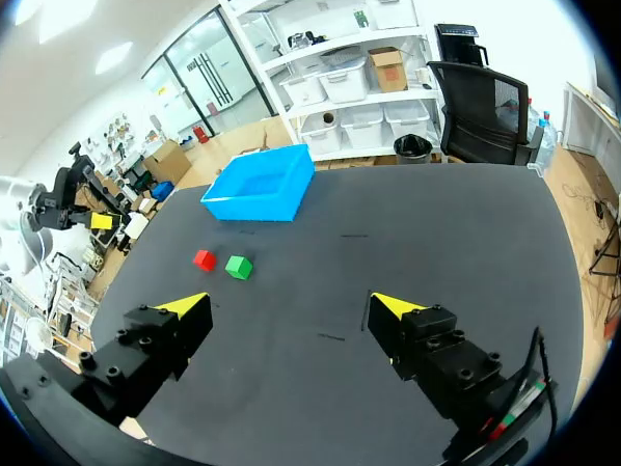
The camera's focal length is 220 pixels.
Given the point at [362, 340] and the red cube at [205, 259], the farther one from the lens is the red cube at [205, 259].
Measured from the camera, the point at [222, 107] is 3291 mm away.
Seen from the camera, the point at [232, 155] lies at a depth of 2572 mm.
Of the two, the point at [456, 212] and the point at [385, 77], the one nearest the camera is the point at [456, 212].
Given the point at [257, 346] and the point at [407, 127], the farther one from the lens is the point at [407, 127].
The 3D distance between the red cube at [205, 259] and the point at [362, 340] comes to 322 mm.
